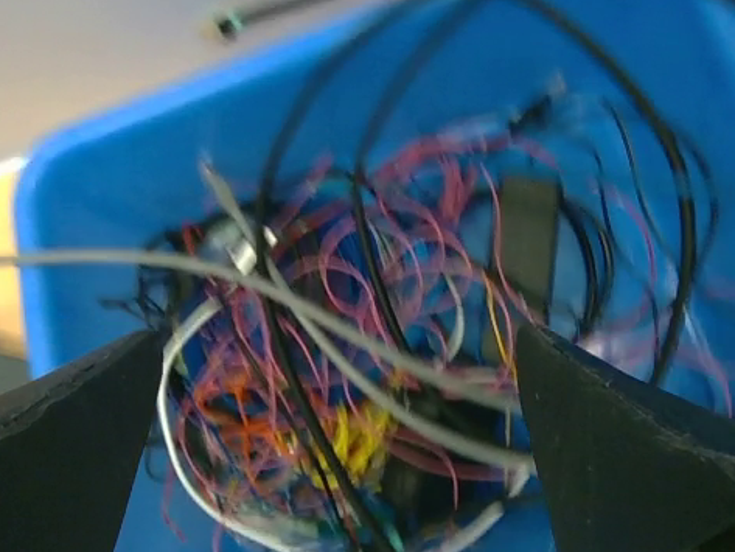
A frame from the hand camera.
Let me know how far beyond the spot at (571, 443) the spot at (407, 106) sits along the viewing direction. Report lengths in mm. Use a full sentence.
Answer: Behind the spot at (571, 443), at a greater camera distance, sits the spot at (407, 106), by 249 mm.
How far back from the lens is the blue bin at (92, 212)? Report lengths in mm. Use a full sentence.
Answer: The z-distance from the camera to the blue bin at (92, 212) is 390 mm.
The spot at (718, 443) is how far from the camera? Report lengths in mm. Use a full sentence.
Answer: The estimated depth of the spot at (718, 443) from the camera is 77 mm.
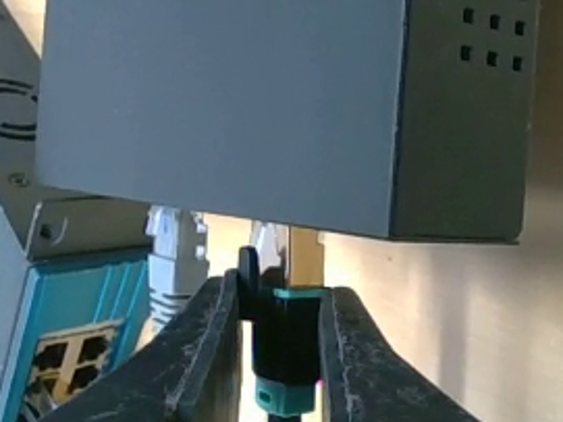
How far back from the lens is the spot at (161, 335)? Report lengths in mm. Use a full sentence.
Answer: The z-distance from the camera to the spot at (161, 335) is 114 mm.
The spot at (466, 5) is how far from the camera? Report lengths in mm. Use a full sentence.
Answer: The estimated depth of the spot at (466, 5) from the camera is 107 mm.
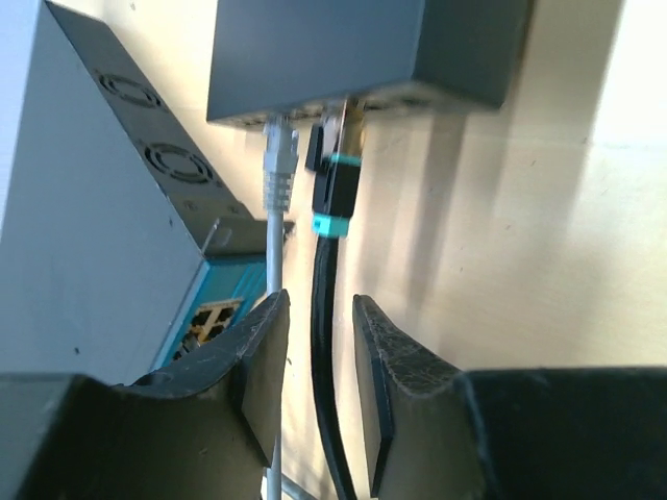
How far back from the lens is the plug at (336, 193)? Report lengths in mm. Use a full sentence.
Answer: The z-distance from the camera to the plug at (336, 193) is 117 mm.
The switch at (354, 48) is how far from the camera? Report lengths in mm. Use a full sentence.
Answer: The estimated depth of the switch at (354, 48) from the camera is 101 mm.
